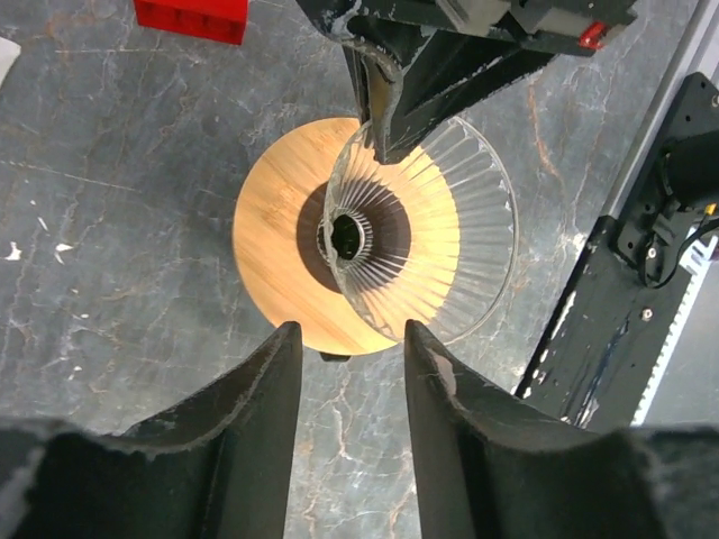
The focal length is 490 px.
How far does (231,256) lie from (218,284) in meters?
0.020

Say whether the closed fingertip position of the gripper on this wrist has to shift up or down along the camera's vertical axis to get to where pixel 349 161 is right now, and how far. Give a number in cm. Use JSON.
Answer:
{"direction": "up", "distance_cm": 6.2}

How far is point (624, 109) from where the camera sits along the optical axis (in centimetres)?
43.4

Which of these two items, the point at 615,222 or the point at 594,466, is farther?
the point at 615,222

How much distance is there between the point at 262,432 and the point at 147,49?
297 mm

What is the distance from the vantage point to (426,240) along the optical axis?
234 millimetres

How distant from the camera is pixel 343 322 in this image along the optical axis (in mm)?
241

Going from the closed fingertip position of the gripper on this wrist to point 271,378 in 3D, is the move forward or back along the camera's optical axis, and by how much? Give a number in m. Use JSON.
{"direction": "back", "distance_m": 0.052}

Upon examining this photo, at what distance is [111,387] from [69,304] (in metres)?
0.056

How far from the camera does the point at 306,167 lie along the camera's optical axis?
0.779 feet

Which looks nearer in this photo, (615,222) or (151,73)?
(151,73)

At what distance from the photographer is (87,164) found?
290 mm

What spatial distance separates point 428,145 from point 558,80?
0.845ft

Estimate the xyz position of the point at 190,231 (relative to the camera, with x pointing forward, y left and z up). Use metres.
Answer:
(0.309, 0.108, 0.024)

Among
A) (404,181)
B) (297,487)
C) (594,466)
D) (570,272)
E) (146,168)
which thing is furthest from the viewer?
(570,272)

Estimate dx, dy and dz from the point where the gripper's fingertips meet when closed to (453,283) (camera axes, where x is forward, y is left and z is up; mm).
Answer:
(72, -45, 13)

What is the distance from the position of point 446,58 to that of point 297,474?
0.281 meters

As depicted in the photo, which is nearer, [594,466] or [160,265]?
[594,466]

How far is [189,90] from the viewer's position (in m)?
0.310

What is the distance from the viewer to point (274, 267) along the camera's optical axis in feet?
0.764

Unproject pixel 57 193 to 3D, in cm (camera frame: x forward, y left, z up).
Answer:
(28.4, 17.8, 4.5)

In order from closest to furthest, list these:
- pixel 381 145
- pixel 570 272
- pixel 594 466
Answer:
pixel 594 466
pixel 381 145
pixel 570 272

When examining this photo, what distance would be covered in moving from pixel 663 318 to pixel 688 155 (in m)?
0.144

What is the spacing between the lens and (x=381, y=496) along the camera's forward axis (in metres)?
0.350

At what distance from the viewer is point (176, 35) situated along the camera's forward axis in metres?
0.308

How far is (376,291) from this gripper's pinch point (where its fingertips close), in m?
0.087

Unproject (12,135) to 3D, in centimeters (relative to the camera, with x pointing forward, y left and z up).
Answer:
(27.7, 20.0, 7.7)
